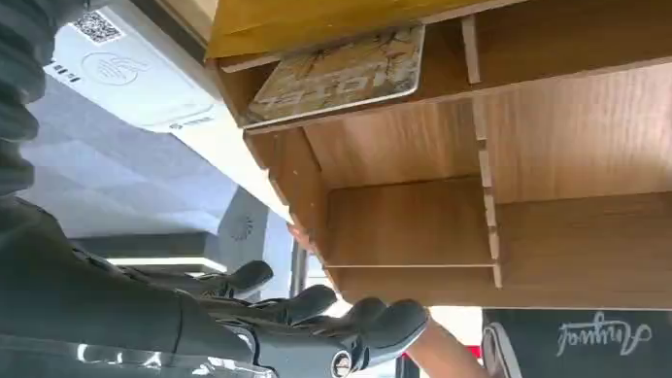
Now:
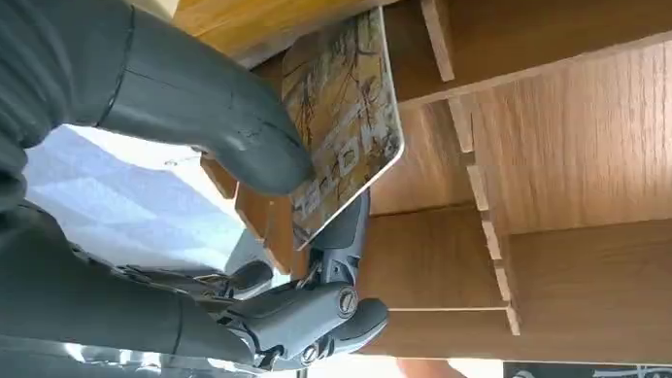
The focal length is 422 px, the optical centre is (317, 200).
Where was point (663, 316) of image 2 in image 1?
[616, 273]
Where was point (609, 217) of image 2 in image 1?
[579, 191]
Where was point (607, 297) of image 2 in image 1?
[573, 258]
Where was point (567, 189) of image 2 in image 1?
[546, 168]
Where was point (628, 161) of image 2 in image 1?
[597, 146]
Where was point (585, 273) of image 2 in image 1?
[557, 238]
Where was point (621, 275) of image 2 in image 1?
[586, 240]
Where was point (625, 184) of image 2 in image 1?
[594, 165]
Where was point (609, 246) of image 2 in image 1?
[578, 216]
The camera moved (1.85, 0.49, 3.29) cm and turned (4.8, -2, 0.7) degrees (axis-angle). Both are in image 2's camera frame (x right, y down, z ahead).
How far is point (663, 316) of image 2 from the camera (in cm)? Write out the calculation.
Same point in image 1: (616, 273)
Lens distortion: small
Corrected for the turn = (616, 273) rotated by (-4.8, 2, -0.7) degrees = (646, 309)
Parallax in x = 646 - 663 = -17 px
Pixels from centre = 646 - 317 = 329 px
Depth = (focal length * move right - pixels from centre * move ahead) / parallax = (422 * 1.85 - 329 * 3.29) / (-17) = (780.7 - 1082.41) / (-17) = -301.71 / (-17) = 17.7 cm
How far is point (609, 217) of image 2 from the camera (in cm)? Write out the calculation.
Same point in image 1: (579, 191)
Lens distortion: small
Corrected for the turn = (579, 191) rotated by (-4.8, 2, -0.7) degrees = (600, 223)
Parallax in x = 600 - 609 = -9 px, too small to triangulate
Estimated depth ≈ 20.1 cm
